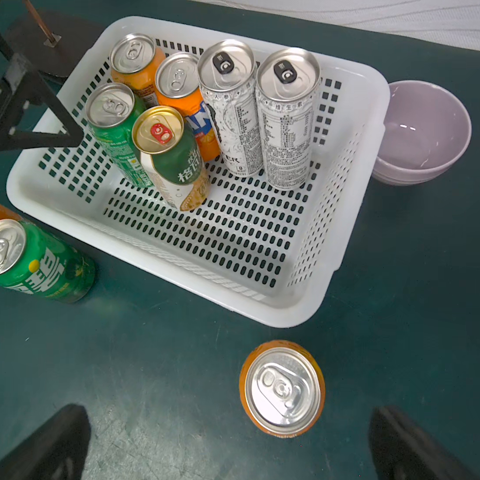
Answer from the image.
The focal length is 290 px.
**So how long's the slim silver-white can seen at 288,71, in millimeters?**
It's 144 mm long.

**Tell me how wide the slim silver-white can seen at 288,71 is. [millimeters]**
About 50 mm.

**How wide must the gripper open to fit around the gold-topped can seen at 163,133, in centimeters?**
Something like 6.0 cm.

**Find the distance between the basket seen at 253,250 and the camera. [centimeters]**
Looks like 37.0 cm.

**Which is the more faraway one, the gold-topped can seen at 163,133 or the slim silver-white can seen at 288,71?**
It's the gold-topped can.

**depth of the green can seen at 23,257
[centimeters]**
About 28.3 cm from the camera.

